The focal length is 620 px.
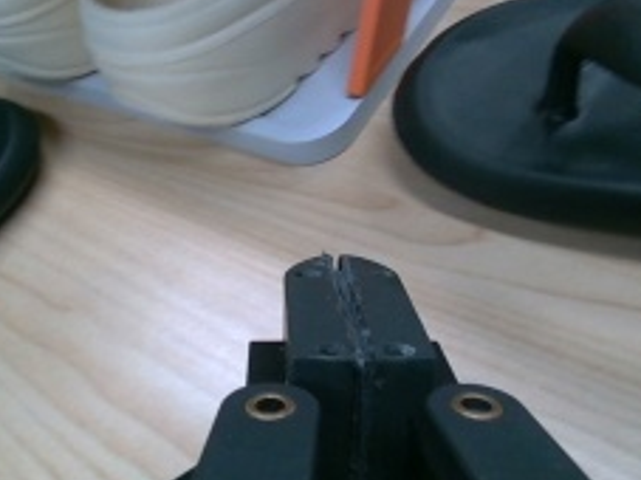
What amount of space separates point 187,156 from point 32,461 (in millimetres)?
135

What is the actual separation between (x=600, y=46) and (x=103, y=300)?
184 millimetres

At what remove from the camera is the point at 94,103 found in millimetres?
295

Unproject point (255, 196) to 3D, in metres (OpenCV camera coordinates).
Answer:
(-0.026, -0.017, 0.243)

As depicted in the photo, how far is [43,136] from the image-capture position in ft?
0.949

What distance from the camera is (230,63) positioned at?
0.229 metres

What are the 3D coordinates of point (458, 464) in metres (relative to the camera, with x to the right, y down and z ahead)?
(0.014, 0.024, 0.064)

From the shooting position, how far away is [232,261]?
0.225 metres

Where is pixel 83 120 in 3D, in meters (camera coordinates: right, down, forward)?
(-0.114, -0.057, 0.291)

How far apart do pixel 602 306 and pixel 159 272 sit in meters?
0.151

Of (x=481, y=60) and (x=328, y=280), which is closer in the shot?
(x=328, y=280)

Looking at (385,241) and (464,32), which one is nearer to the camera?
(385,241)

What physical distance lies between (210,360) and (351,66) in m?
0.125

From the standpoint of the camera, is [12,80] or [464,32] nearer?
[464,32]

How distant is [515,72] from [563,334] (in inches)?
3.90

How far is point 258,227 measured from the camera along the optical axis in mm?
233

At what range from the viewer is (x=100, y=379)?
203 mm

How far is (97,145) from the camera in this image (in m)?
0.278

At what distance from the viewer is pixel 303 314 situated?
9.1cm

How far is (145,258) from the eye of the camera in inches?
9.17

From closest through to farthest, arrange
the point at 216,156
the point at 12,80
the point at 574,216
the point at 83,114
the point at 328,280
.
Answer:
the point at 328,280 < the point at 574,216 < the point at 216,156 < the point at 83,114 < the point at 12,80

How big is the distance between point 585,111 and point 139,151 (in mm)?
179

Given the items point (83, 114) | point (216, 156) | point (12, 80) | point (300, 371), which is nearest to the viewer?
point (300, 371)
